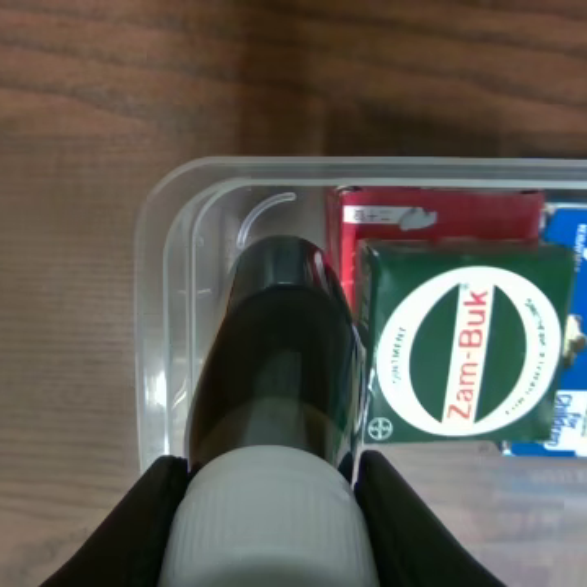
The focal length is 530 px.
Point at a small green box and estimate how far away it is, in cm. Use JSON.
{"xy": [463, 302], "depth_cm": 15.4}
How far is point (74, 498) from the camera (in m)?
0.253
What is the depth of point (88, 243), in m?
0.219
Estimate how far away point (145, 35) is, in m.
0.197
